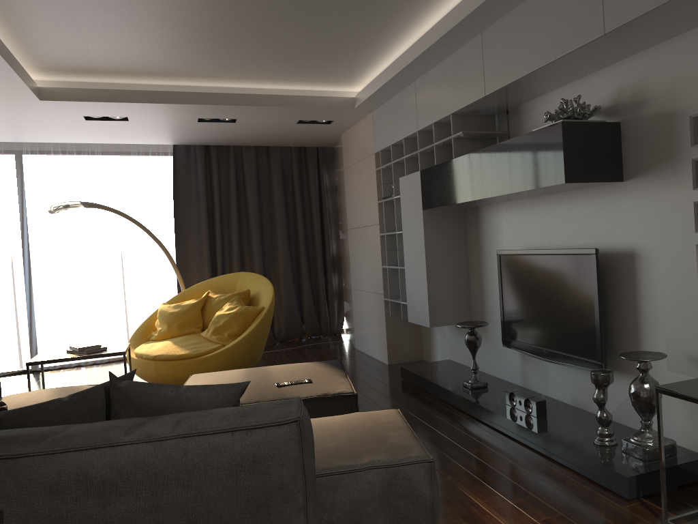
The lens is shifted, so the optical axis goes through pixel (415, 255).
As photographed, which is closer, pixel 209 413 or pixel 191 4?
pixel 209 413

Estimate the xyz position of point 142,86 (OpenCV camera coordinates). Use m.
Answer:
(-2.33, -1.44, 5.13)

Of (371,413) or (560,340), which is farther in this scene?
(560,340)

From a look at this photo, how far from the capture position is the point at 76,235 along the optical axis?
6.91 metres

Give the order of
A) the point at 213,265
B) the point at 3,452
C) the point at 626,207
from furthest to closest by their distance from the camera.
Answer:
the point at 213,265 > the point at 626,207 > the point at 3,452

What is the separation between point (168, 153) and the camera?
7.43 m

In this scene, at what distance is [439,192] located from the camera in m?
4.54

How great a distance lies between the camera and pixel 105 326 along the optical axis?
23.3ft

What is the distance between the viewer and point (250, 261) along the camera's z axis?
756 centimetres

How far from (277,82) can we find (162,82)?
0.95m

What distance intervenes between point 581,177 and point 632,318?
2.69 feet

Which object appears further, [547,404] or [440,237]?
[440,237]

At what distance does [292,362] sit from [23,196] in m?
3.59

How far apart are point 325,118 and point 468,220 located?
2.04 m

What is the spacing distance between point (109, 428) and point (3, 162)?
6179mm

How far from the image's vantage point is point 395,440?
2439 mm

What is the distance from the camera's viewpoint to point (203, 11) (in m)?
3.67

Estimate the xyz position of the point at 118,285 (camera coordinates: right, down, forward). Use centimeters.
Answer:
(-352, 35, 714)

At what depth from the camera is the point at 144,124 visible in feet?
19.1

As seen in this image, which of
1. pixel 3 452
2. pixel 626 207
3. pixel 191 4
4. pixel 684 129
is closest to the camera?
pixel 3 452

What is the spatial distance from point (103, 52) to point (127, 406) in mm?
3215

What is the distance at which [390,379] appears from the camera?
5.34m

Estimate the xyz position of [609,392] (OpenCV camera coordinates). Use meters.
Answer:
(1.12, 0.79, 3.46)
